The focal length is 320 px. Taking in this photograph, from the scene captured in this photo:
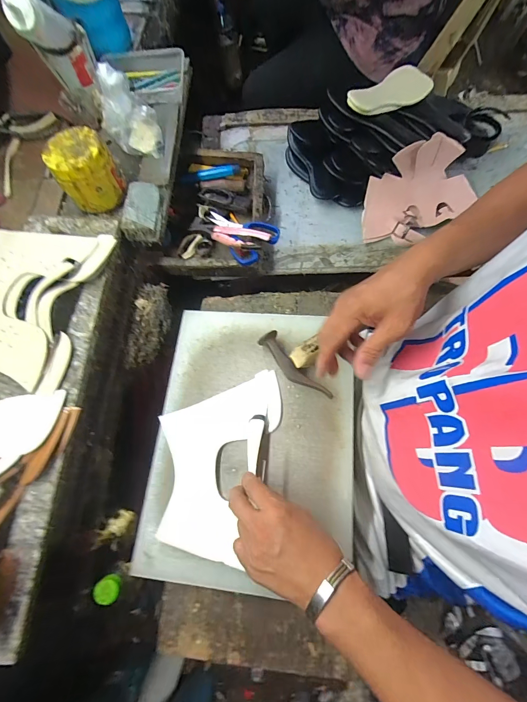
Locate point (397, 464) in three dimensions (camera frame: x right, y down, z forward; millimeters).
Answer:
(148, 124, 352)

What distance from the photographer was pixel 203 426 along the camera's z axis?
45.9cm

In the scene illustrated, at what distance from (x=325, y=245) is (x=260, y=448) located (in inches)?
18.35

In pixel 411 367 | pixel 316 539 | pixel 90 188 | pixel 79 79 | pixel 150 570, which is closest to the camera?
pixel 316 539

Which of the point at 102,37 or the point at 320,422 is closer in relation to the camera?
the point at 320,422

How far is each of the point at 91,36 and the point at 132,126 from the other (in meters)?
0.232

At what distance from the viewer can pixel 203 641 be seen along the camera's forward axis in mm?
407

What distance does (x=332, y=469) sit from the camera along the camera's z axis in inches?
17.15

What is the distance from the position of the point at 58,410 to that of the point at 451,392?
1.488ft

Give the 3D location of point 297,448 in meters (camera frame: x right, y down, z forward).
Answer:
(0.048, 0.136, 0.446)

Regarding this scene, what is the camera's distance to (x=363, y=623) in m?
0.290

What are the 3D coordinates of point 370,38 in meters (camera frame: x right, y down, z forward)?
(0.273, -0.799, 0.805)

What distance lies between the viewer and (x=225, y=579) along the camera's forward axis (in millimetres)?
410

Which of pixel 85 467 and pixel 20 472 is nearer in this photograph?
pixel 20 472

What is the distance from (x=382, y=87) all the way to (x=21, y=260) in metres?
0.743

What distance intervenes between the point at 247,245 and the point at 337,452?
39.5cm

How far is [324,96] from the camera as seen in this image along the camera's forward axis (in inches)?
35.79

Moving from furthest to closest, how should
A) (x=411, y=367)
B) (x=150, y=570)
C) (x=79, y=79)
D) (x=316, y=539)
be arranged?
(x=79, y=79), (x=150, y=570), (x=411, y=367), (x=316, y=539)

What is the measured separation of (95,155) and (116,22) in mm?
391

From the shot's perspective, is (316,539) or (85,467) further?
(85,467)

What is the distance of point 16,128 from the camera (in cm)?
62.7

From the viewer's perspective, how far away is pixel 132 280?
564 millimetres

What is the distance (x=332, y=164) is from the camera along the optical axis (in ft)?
2.229
